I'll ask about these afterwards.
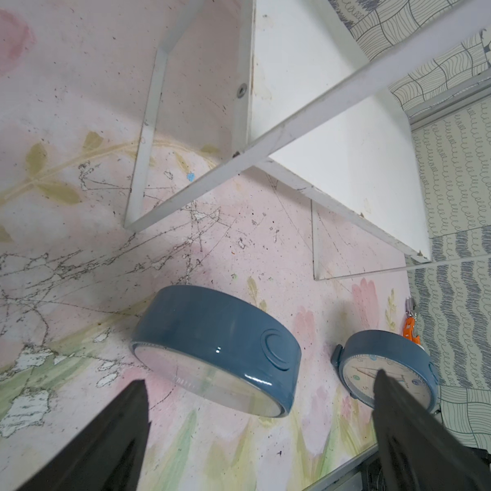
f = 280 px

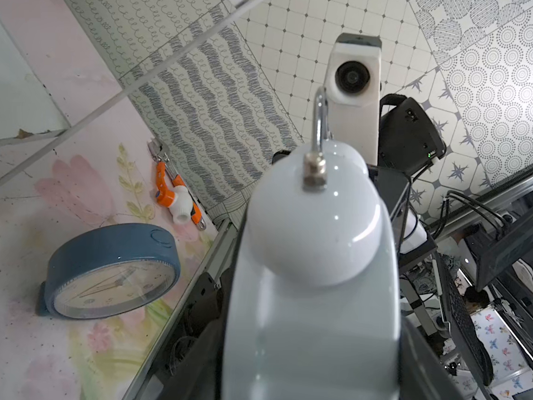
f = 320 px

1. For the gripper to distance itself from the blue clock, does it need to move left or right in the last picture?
Right.
